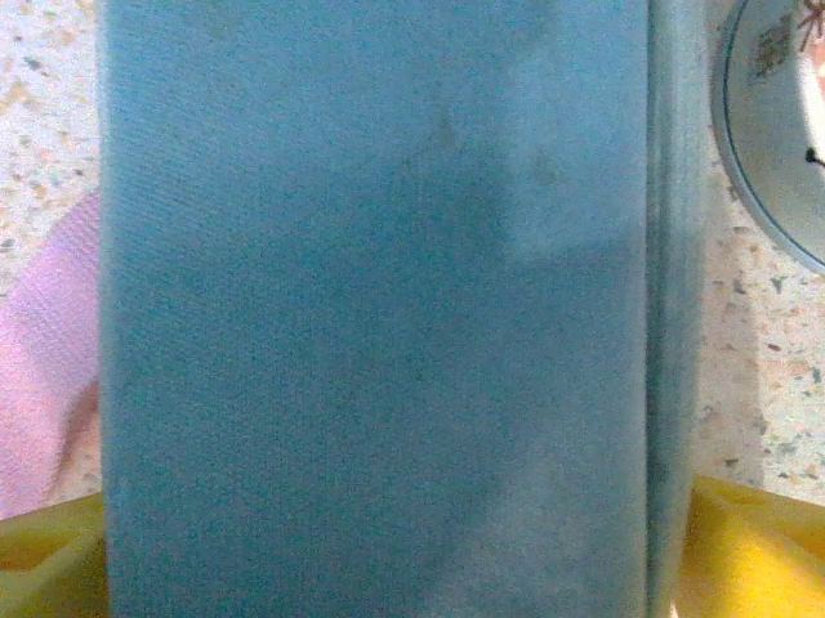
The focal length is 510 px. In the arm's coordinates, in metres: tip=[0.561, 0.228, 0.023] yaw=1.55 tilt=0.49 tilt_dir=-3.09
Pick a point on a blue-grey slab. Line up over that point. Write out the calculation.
Blue-grey slab: at (374, 309)
Spot straight below the gripper: (421, 501)
Error right in the image ~ -0.006 m
Error up in the image ~ 0.034 m
Image right, in the arm's axes = (cos(yaw), sin(yaw)) = (cos(1.55), sin(1.55)) = (0.021, 1.000)
Image up, in the arm's axes = (-sin(yaw), cos(yaw)) = (-1.000, 0.021)
Move = error right * image right + error up * image up = -0.006 * (0.021, 1.000) + 0.034 * (-1.000, 0.021) = (-0.034, -0.005) m
Goal = tip + move = (0.561, 0.228) + (-0.034, -0.005) = (0.527, 0.223) m
Length of the move = sqrt((-0.034)**2 + (-0.005)**2) = 0.034 m
Already lined up (within 0.02 m)? 0.034 >= 0.02, so no
